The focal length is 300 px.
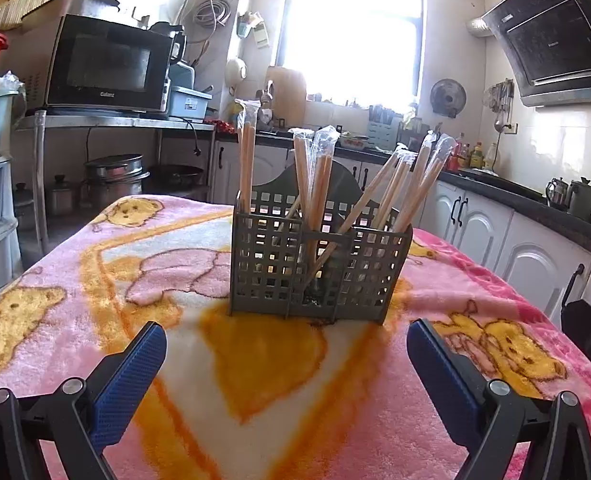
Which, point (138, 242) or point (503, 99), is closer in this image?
point (138, 242)

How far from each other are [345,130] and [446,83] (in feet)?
2.97

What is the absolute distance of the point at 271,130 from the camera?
6.299 feet

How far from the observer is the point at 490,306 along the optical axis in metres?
0.37

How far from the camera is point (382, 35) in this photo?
1.87 meters

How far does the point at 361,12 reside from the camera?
72.06 inches

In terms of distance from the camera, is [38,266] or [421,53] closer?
[38,266]

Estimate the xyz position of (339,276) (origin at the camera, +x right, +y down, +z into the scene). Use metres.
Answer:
(0.045, 0.036, 0.294)

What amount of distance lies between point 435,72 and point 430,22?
46.8cm

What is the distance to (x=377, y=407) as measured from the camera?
0.20m

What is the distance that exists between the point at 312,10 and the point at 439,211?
1869mm

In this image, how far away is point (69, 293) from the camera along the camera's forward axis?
10.09 inches

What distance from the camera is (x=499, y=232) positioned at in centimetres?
83.3

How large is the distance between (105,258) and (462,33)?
2691 millimetres

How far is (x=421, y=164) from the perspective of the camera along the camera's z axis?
0.27 meters

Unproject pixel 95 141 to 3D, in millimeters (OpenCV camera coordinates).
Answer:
(-902, -454, 1062)

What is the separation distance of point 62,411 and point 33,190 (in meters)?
0.74

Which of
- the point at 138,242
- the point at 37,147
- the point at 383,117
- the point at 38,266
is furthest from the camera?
the point at 383,117

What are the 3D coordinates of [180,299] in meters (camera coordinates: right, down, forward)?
(-0.123, 0.064, 0.298)

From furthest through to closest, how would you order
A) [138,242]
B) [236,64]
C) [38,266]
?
[236,64]
[138,242]
[38,266]

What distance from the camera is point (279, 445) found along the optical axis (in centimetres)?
15.7
